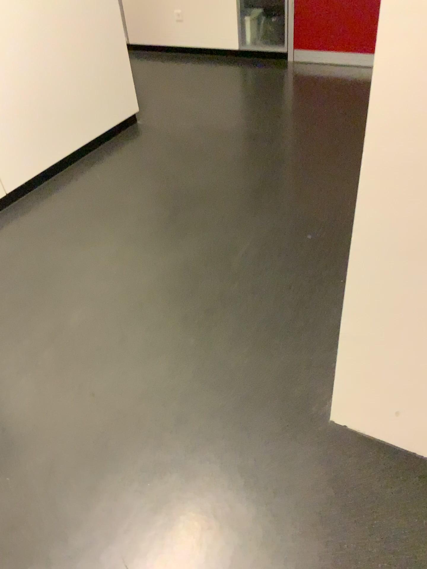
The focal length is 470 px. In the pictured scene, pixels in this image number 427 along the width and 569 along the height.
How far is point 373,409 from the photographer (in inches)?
53.1

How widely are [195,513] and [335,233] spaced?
1420mm

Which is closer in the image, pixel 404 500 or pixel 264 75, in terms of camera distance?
pixel 404 500

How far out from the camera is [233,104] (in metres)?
3.62

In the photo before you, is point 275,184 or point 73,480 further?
point 275,184

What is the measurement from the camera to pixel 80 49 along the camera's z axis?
2.81 m

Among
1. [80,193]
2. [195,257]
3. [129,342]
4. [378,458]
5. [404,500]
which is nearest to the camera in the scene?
[404,500]

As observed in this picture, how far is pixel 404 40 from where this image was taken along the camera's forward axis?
76 cm

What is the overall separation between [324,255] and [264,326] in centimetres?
51

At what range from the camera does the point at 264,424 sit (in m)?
1.49

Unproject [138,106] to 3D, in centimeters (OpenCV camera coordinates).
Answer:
(-58, -134, 370)

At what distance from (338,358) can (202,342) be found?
2.03ft

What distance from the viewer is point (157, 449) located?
146cm

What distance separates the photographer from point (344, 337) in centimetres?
123

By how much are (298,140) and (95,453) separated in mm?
2323

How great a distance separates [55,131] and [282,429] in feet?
7.30

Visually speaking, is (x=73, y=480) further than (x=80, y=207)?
No

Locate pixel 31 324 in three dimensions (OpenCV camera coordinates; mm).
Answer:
(-744, 189, 1944)

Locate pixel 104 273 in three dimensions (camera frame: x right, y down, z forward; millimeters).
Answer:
(-492, -23, 2160)

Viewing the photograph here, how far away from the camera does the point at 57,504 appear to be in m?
1.35

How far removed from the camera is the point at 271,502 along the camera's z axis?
4.28 feet

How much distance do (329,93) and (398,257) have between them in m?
3.01

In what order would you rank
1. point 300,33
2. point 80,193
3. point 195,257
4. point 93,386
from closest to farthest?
point 93,386 < point 195,257 < point 80,193 < point 300,33
